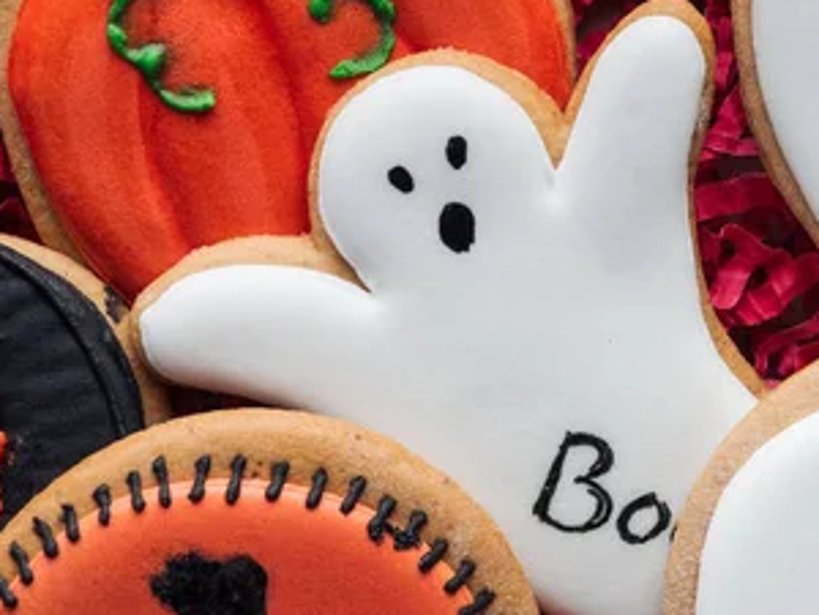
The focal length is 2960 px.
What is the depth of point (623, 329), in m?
0.376
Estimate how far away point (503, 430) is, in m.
0.376
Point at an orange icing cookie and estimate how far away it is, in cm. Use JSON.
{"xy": [241, 17], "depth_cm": 38.5}
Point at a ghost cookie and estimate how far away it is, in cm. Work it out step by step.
Location: (503, 304)
Edges: (323, 140), (689, 485)
Size in pixels = sqrt((689 - 323)^2 + (485 - 140)^2) = 503 px
Actual size: about 6.4 cm
Depth = focal length * actual size / size in pixels = 2960 * 6.4 / 503 = 37.7 cm
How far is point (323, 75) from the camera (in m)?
0.385
